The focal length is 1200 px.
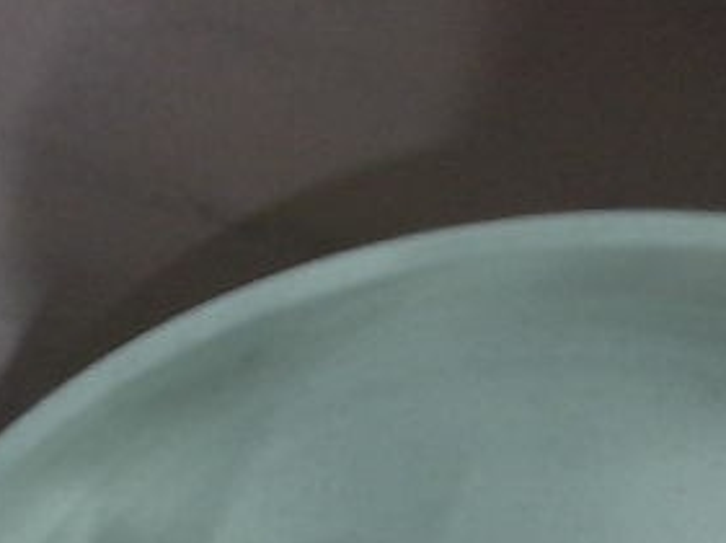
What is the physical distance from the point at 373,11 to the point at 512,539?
7.1 centimetres

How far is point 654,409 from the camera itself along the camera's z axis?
0.497 feet

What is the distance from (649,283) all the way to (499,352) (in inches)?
0.81

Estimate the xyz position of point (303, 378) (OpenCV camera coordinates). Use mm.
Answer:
(-7, 13, 142)

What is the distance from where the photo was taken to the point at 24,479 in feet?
0.434

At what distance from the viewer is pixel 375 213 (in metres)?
0.146

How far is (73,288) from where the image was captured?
5.81 inches

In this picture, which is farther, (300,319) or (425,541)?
(425,541)

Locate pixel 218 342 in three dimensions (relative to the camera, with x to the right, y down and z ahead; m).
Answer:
(-0.015, 0.008, 0.126)

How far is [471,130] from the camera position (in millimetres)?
143

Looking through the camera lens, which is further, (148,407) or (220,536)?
(220,536)

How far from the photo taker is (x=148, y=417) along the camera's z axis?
0.450 ft

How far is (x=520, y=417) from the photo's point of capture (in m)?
0.151

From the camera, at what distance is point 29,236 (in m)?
0.145

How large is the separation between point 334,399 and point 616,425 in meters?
0.036

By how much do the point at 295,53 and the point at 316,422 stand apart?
0.146 feet

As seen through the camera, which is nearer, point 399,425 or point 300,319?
point 300,319

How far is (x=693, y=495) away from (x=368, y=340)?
5.2cm

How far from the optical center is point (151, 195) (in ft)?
0.472

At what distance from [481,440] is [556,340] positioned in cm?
1.8

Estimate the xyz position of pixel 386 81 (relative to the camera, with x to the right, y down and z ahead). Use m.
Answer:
(0.003, -0.022, 0.140)
